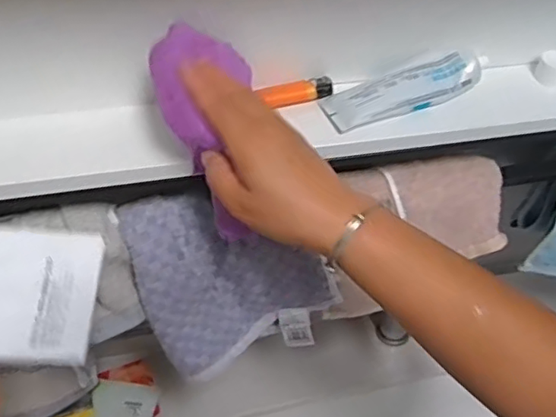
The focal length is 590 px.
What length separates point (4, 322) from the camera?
14.88 inches

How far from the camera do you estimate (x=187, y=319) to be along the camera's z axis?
562 mm

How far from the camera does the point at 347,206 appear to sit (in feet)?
1.291

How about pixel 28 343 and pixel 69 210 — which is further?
pixel 69 210

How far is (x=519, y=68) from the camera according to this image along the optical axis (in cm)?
56.7

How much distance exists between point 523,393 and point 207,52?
1.100 feet

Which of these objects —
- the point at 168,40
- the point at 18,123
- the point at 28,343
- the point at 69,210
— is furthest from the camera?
the point at 18,123

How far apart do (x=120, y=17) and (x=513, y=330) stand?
459 mm

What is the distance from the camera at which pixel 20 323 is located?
0.377 m

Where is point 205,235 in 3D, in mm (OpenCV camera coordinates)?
(-63, 25, 524)

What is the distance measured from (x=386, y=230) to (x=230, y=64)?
7.61 inches

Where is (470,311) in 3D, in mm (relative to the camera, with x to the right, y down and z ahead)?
(127, 68, 377)

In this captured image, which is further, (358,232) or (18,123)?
(18,123)

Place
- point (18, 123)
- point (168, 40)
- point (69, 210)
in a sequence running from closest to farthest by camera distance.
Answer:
point (168, 40) < point (69, 210) < point (18, 123)

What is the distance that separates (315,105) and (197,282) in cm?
19.4

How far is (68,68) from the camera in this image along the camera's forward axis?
58.9 cm

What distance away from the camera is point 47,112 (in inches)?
23.21

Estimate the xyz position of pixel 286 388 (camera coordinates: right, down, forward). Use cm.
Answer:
(1.4, 26.1, 84.2)

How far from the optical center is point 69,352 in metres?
0.366

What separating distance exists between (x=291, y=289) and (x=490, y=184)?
21.6cm

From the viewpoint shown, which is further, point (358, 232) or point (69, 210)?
point (69, 210)

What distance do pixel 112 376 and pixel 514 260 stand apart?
1.785 ft

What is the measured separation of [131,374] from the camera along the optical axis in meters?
0.795
